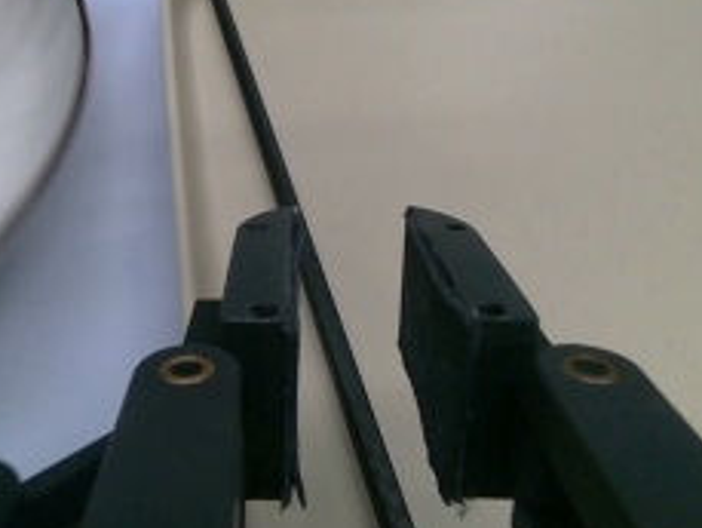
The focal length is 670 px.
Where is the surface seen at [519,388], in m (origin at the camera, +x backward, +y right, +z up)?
(-0.077, 0.018, -0.014)

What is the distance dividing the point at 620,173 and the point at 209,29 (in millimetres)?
124

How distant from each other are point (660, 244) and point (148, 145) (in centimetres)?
13.3

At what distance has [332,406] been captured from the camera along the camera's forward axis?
14.0cm

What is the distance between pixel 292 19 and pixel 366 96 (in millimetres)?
38

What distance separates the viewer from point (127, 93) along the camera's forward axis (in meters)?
0.179

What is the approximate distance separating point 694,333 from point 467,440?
0.107 meters

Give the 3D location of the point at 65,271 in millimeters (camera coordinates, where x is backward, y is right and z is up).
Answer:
(-148, -66, -2)

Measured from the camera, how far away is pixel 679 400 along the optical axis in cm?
15.3

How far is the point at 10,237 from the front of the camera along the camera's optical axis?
0.119 metres

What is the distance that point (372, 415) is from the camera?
13.7 cm

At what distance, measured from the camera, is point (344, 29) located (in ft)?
0.665

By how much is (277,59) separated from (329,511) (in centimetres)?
12.5

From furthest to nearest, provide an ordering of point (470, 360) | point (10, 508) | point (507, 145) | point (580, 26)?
point (580, 26)
point (507, 145)
point (470, 360)
point (10, 508)

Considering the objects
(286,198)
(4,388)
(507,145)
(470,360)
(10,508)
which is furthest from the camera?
(507,145)

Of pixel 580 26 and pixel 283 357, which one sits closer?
pixel 283 357

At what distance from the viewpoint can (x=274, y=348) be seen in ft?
0.250

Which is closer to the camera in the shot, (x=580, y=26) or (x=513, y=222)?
(x=513, y=222)

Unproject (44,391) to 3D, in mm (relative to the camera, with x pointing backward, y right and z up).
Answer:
(-133, -63, -26)

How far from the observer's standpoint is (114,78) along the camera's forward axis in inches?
7.15

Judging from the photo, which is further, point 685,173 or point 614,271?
point 685,173

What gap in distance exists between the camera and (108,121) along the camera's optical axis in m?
0.173

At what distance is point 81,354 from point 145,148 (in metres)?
0.059
